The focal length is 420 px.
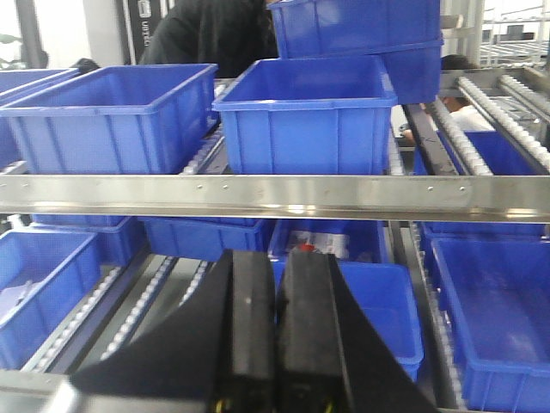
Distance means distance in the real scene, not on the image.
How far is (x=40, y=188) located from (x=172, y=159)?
29.2 cm

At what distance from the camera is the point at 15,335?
1.103 metres

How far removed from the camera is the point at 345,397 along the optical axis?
6.8 cm

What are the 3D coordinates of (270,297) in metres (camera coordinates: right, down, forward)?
(0.001, 0.026, 0.101)

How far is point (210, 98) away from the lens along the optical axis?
1.174 metres

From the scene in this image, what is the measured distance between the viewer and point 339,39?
117.3cm

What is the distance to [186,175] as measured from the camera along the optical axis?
2.879 ft

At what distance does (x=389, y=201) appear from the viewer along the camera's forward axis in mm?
813

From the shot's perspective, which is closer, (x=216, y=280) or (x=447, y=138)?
(x=216, y=280)

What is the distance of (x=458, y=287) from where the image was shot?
130.2cm

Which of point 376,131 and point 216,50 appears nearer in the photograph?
point 376,131

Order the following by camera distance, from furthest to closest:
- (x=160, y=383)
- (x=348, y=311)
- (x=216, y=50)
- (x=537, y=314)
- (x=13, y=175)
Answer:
(x=216, y=50) > (x=537, y=314) > (x=13, y=175) > (x=348, y=311) > (x=160, y=383)

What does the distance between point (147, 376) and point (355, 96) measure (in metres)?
1.210

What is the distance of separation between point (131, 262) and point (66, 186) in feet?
2.038

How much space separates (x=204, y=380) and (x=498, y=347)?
124.8cm

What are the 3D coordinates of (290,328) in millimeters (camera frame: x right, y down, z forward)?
(5, 29, 87)

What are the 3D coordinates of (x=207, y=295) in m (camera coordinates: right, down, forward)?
(-0.013, 0.024, 0.093)

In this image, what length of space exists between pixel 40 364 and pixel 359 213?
0.938m

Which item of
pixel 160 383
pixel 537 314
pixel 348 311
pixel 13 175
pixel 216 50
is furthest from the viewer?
pixel 216 50

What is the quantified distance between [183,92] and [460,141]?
0.662m

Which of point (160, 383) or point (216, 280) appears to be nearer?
point (160, 383)

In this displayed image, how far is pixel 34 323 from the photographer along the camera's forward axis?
1166mm

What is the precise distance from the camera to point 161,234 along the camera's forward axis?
148.0cm
